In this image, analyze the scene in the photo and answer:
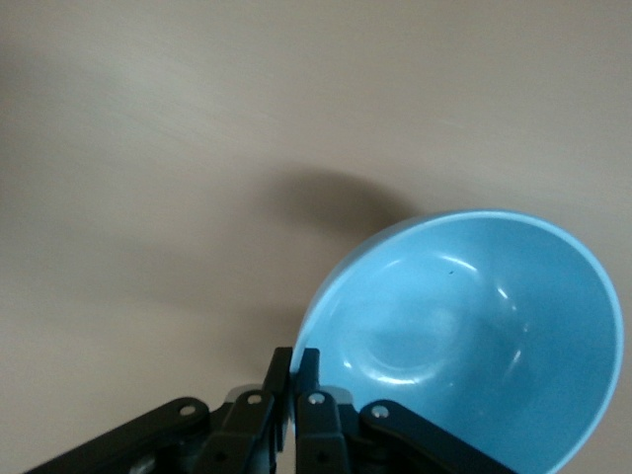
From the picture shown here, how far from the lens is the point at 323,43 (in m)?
0.196

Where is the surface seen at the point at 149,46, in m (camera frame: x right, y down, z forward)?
(-0.085, -0.098, 0.191)

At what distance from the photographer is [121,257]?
21.3cm

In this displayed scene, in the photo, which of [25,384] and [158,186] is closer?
[158,186]

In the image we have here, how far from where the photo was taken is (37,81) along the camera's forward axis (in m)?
0.192

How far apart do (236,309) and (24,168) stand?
0.444ft

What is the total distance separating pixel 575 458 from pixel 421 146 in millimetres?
243

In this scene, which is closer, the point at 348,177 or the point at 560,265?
the point at 560,265

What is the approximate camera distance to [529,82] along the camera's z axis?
0.206 metres

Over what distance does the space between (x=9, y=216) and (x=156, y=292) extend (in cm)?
8.7

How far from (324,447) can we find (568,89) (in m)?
0.223

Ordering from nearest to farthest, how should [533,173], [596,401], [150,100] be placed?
[596,401]
[150,100]
[533,173]

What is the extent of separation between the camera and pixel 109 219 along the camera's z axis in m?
0.209

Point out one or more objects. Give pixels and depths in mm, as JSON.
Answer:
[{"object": "blue bowl", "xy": [475, 345], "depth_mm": 188}]

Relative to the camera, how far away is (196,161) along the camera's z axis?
0.671ft

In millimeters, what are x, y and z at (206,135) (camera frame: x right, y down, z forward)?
(-59, -56, 202)

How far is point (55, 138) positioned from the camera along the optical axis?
0.198m

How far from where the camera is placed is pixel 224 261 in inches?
8.55
